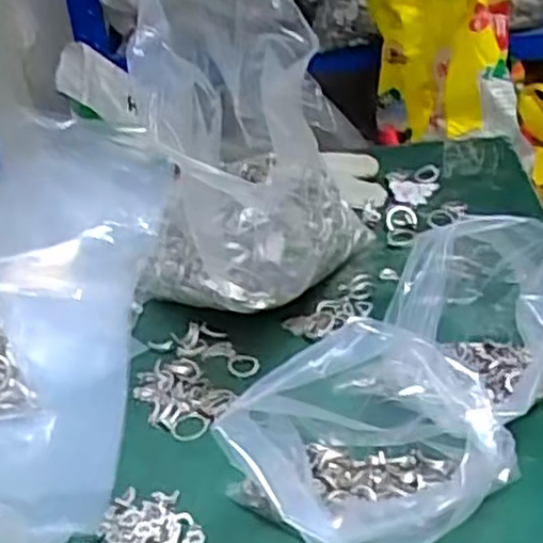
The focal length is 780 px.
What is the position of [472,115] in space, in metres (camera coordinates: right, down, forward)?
(0.416, -0.323, 1.619)

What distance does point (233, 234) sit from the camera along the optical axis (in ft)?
1.660

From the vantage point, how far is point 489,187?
0.668 metres

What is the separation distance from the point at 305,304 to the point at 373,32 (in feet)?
4.717

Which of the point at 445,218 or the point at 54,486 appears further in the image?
the point at 445,218

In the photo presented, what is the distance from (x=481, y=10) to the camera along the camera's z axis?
1546 millimetres

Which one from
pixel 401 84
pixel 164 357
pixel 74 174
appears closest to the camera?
pixel 164 357

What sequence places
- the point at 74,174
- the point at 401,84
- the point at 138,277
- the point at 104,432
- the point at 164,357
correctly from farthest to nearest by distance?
the point at 401,84
the point at 74,174
the point at 138,277
the point at 164,357
the point at 104,432

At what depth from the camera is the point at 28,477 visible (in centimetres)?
43.9

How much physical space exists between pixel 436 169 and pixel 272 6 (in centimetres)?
33.0

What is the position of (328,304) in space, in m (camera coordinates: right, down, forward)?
(0.039, 0.023, 0.538)

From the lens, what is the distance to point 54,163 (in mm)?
650

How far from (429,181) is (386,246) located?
0.110m

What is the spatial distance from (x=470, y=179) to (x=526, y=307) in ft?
1.050

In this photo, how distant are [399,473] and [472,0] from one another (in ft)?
4.369

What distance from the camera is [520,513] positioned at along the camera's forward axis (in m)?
0.374

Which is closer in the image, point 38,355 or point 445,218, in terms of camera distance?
point 38,355

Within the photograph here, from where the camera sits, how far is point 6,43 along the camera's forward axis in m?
0.663

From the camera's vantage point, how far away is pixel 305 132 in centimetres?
52.1

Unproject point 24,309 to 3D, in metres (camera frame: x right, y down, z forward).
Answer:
(-0.169, 0.026, 0.539)

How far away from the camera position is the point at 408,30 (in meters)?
1.610

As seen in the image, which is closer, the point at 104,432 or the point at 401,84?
the point at 104,432

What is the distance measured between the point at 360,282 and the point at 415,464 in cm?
17.3
